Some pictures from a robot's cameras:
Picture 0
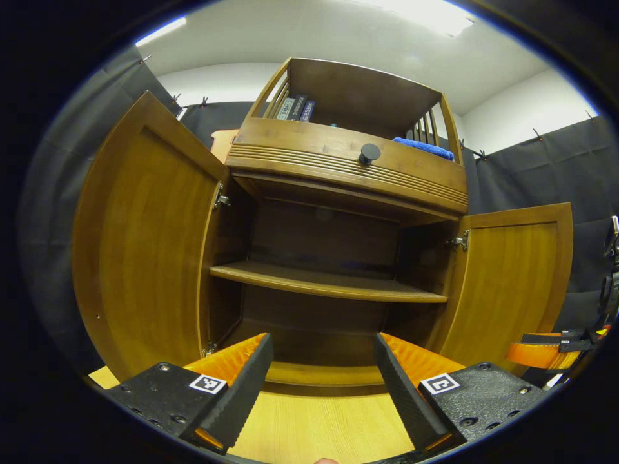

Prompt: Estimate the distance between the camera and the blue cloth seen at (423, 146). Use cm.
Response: 42.8 centimeters

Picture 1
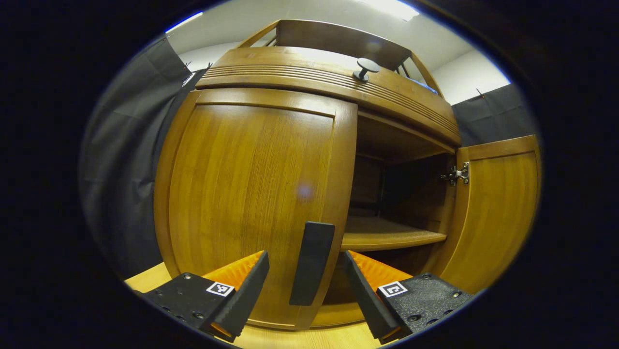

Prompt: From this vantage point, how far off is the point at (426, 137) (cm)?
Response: 22.1 centimeters

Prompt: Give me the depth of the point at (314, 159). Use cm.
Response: 19.1 centimeters

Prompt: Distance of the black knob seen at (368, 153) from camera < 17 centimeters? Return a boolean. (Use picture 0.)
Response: False

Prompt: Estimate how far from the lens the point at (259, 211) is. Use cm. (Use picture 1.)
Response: 18.2 centimeters

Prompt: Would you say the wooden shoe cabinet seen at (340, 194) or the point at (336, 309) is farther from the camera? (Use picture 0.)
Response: The point at (336, 309)

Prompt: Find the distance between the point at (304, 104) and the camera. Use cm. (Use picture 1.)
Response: 18.6 centimeters

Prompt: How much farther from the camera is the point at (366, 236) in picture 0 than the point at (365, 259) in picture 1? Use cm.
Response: 62.0 centimeters

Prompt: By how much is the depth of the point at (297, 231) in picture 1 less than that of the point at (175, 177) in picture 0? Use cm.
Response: 5.6 centimeters

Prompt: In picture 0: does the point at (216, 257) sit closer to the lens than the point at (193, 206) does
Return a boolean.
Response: False

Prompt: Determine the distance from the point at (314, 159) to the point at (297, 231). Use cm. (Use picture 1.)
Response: 10.5 centimeters

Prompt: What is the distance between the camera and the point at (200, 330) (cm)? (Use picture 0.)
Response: 33.9 centimeters

